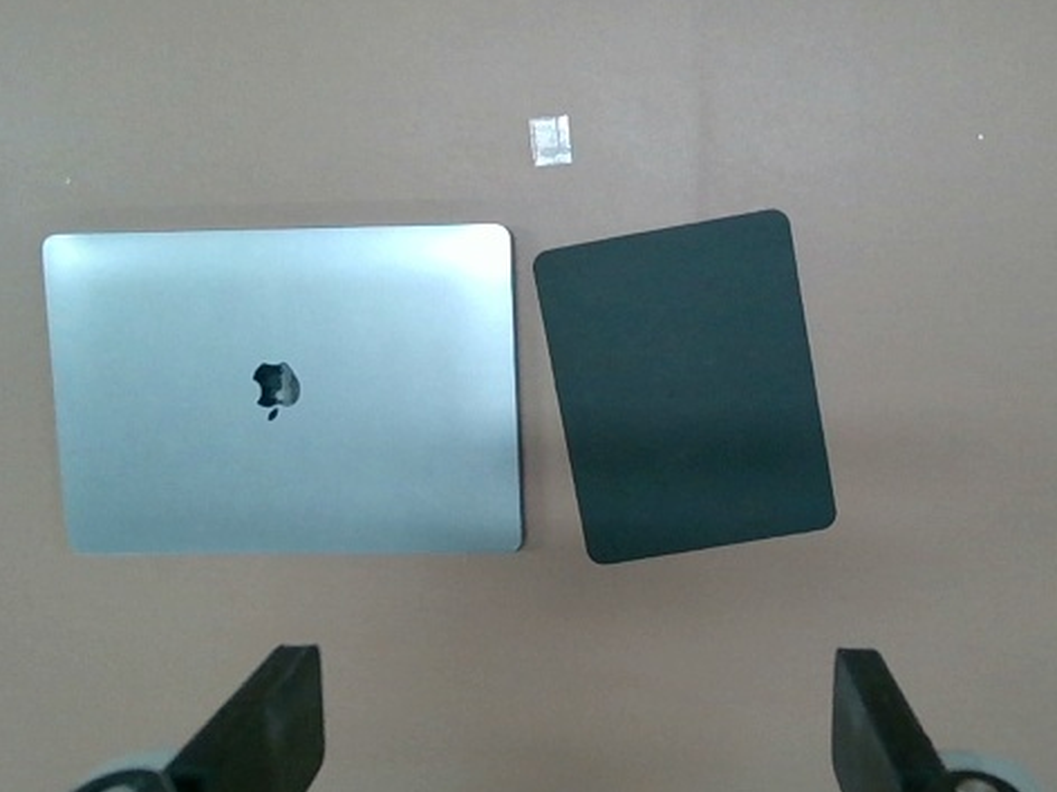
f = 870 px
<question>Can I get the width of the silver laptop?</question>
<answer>208 mm.</answer>
